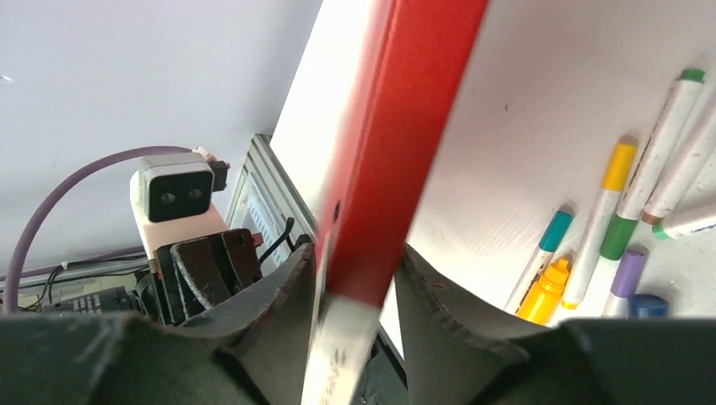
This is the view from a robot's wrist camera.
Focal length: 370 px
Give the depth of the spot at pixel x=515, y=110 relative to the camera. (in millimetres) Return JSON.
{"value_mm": 288}
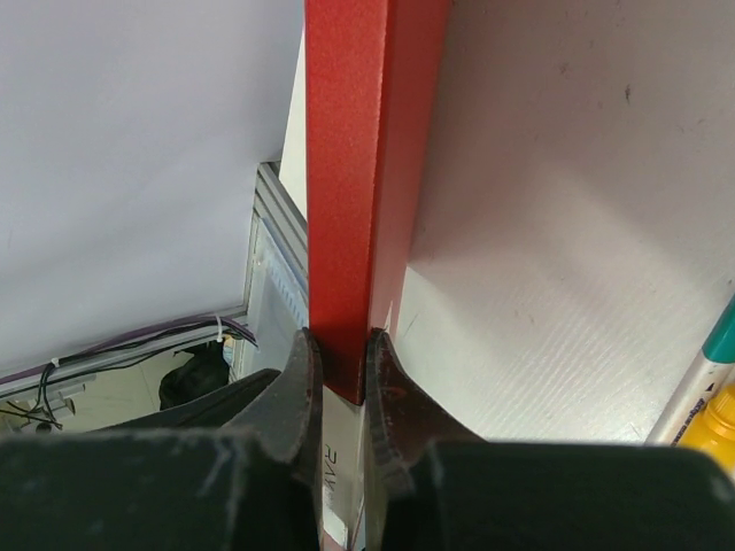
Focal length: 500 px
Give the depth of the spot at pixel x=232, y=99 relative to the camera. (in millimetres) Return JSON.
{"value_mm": 493}
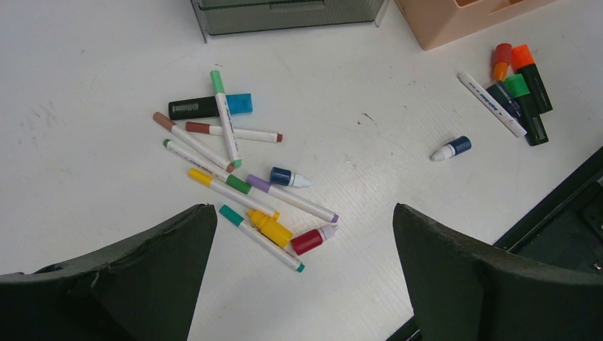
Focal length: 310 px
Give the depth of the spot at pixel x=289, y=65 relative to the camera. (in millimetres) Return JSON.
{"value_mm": 425}
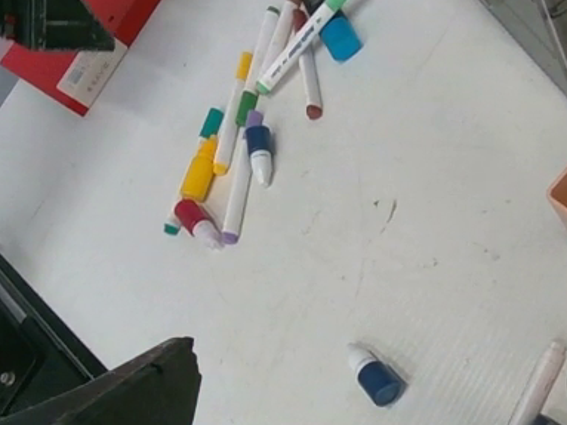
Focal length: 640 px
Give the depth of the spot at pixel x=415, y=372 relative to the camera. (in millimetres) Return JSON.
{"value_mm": 394}
